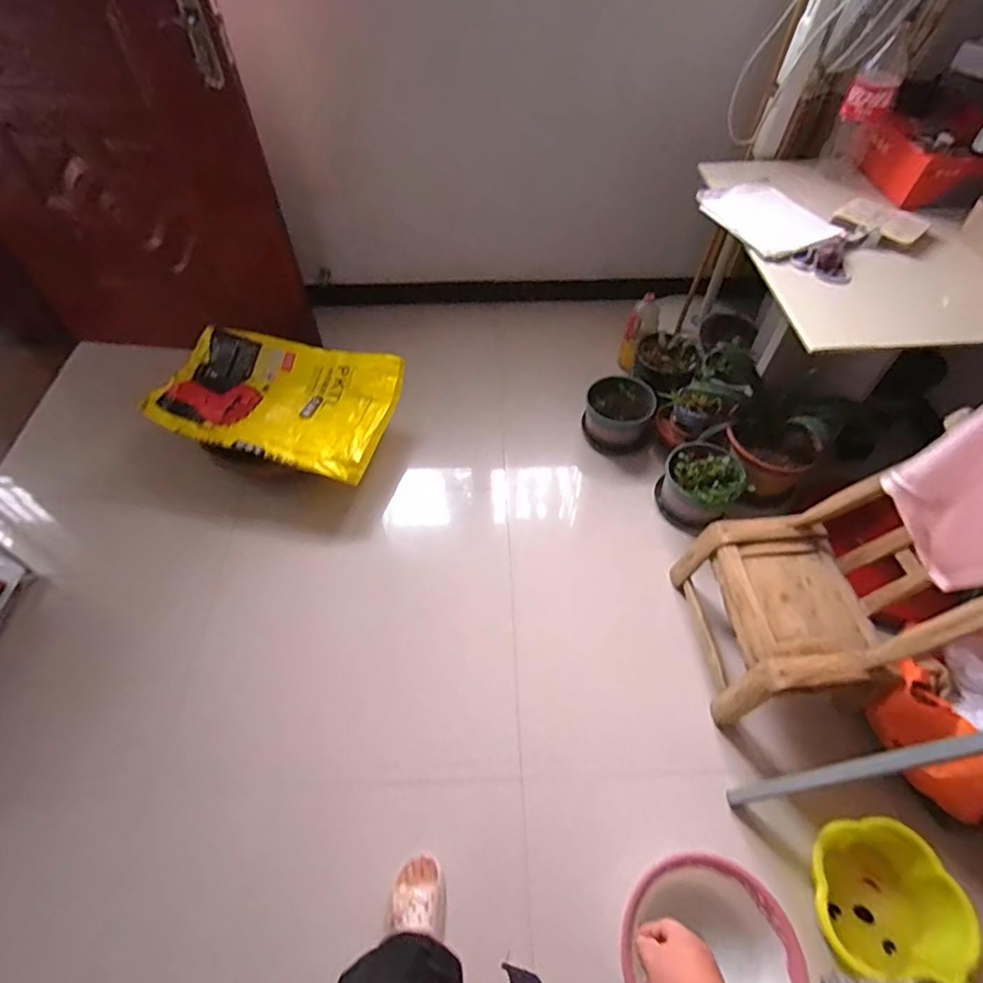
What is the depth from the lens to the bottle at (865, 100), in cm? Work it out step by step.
Edge pixels: (907, 19), (829, 176)
Actual span across the view ≈ 42.3 cm
Apparent span = sqrt((907 - 829)^2 + (176 - 19)^2) = 175 px
Focal length ≈ 540 px
Depth = focal length * actual span / apparent span = 540 * 42.3 / 175 = 130.5 cm
